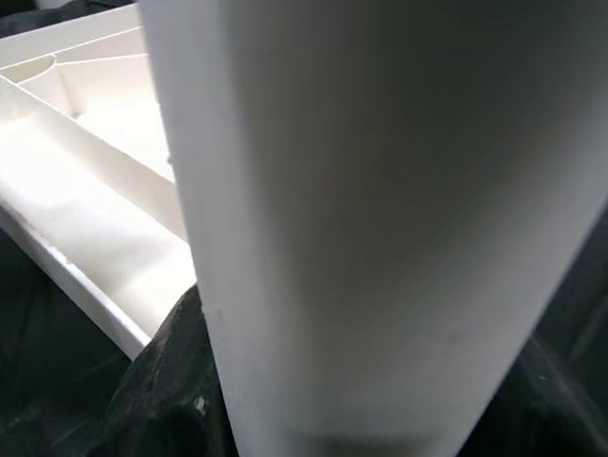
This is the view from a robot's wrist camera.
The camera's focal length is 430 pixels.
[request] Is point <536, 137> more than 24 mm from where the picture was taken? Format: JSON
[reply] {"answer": true}
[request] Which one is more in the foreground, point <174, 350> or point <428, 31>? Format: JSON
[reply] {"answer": "point <428, 31>"}
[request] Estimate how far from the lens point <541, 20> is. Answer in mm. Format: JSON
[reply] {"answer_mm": 42}
